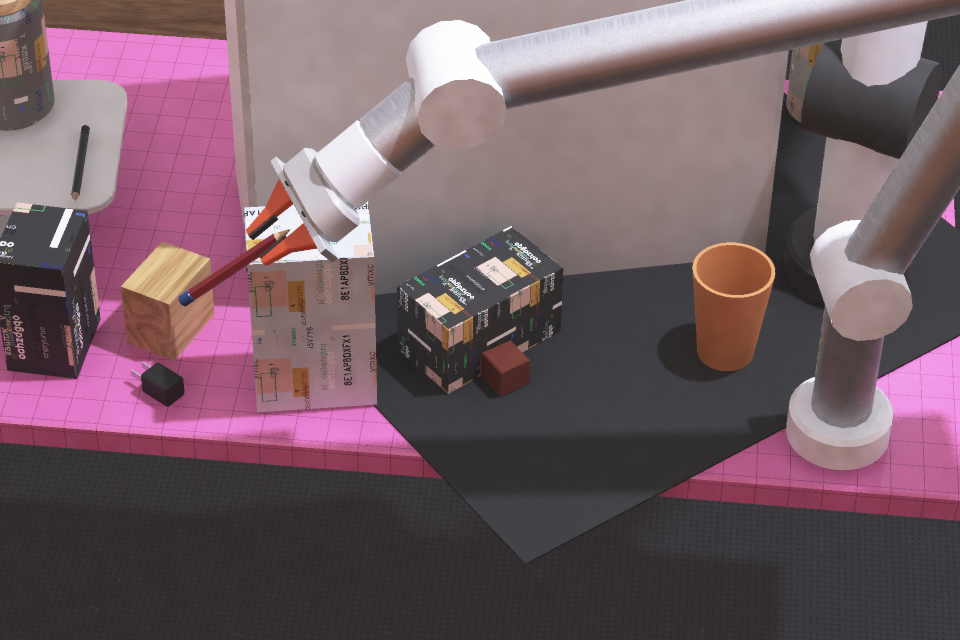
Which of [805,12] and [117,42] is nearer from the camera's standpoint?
[805,12]

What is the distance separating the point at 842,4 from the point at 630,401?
18.35 inches

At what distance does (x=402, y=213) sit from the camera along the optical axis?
7.157 ft

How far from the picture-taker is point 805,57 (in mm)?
2365

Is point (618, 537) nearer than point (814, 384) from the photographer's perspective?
No

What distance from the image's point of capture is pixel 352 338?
2.09 m

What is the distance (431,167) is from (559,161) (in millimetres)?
109

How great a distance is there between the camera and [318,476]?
332.0cm

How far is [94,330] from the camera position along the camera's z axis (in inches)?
86.59

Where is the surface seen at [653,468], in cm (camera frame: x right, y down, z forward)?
(14.1, 12.1, 209.1)

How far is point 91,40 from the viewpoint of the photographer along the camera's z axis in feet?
8.22

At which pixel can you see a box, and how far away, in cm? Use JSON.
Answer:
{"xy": [478, 307], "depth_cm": 212.0}

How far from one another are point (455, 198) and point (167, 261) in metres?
0.25

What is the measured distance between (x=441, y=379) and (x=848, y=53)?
43.0 cm

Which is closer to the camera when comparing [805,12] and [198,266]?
[805,12]

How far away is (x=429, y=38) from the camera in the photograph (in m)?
1.85

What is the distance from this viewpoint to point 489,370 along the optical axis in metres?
2.15

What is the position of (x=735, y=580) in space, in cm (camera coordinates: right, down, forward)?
(31.8, 32.4, 319.8)
